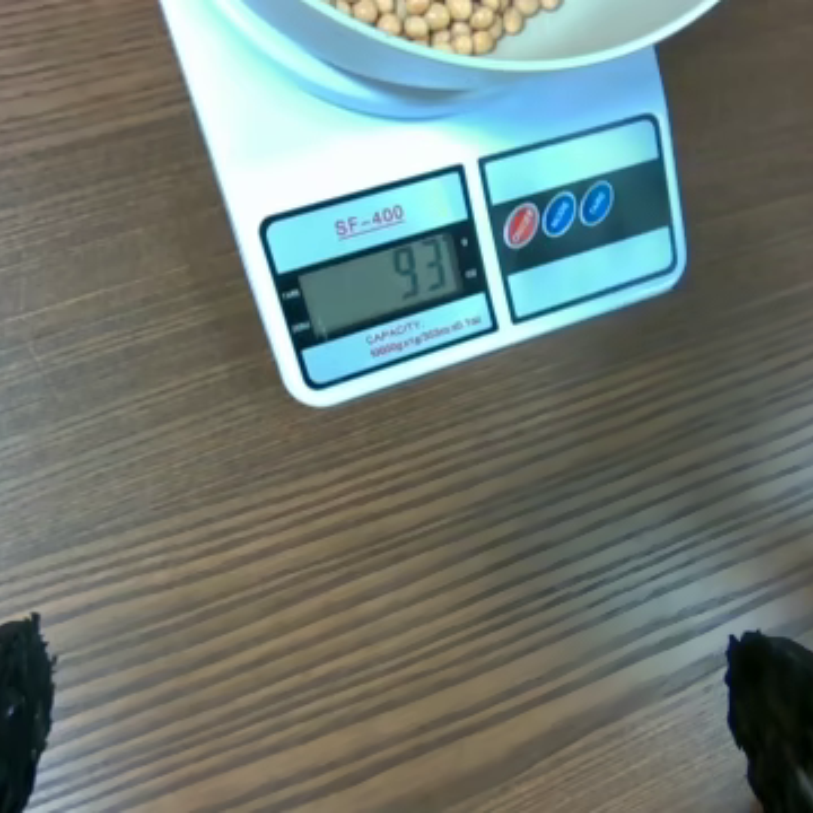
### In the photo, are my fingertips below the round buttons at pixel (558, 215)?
Yes

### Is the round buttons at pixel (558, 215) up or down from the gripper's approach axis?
Up

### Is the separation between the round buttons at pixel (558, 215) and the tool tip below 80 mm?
No

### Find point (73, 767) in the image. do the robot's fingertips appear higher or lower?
Higher

